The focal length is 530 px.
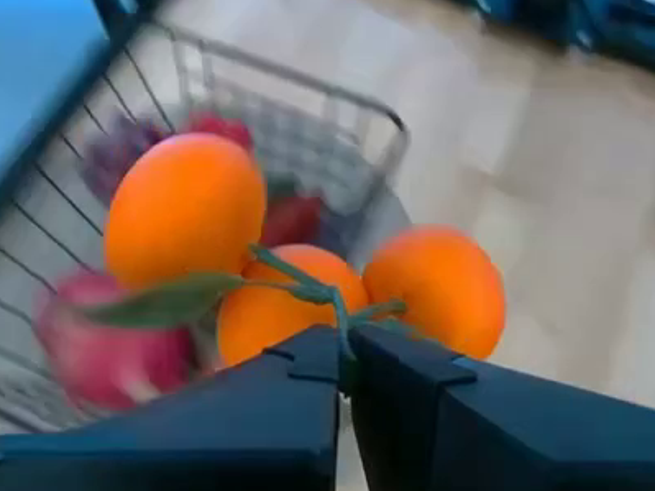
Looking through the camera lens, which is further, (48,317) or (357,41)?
(357,41)

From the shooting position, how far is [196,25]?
56.6 cm

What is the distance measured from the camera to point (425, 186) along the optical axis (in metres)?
0.500

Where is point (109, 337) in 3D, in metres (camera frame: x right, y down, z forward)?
(-0.139, 0.058, 0.327)

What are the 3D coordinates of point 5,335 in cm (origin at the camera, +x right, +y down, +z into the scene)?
(-26.2, 7.3, 41.4)

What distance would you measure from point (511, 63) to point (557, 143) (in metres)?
0.104

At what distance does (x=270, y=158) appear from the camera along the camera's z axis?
19.74 inches

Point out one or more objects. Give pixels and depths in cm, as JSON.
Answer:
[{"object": "leaf", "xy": [163, 302], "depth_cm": 14.3}]

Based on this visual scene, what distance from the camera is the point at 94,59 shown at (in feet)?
1.679

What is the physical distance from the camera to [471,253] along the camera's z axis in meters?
0.157

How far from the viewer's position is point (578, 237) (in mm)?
487

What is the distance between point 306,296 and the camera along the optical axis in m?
0.137

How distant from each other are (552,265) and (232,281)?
1.308 ft

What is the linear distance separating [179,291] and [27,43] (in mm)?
1736

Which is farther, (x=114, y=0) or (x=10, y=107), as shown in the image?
(x=10, y=107)

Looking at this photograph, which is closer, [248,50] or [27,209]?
[27,209]

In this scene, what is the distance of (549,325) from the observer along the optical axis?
45.1 cm

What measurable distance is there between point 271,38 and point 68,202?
0.882 ft
